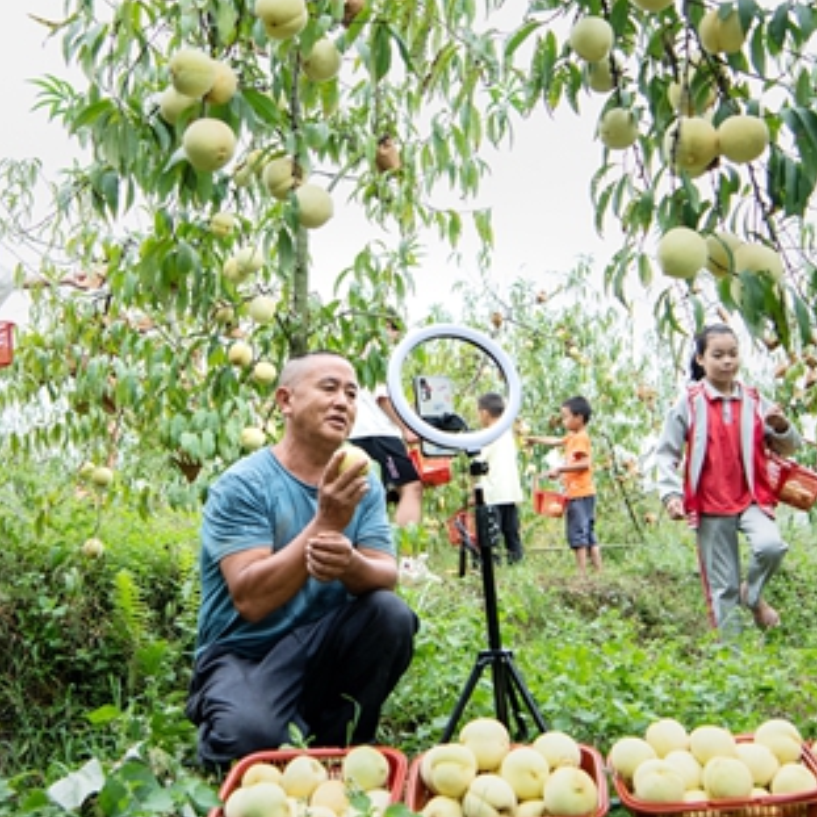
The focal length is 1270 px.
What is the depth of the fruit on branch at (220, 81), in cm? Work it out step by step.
Edge pixels: (225, 61), (213, 105)
Physical span: about 6.6 cm
Span in pixels = sqrt((225 - 213)^2 + (105 - 61)^2) = 46 px
Depth = focal length * physical span / span in pixels = 1270 * 6.6 / 46 = 182.2 cm
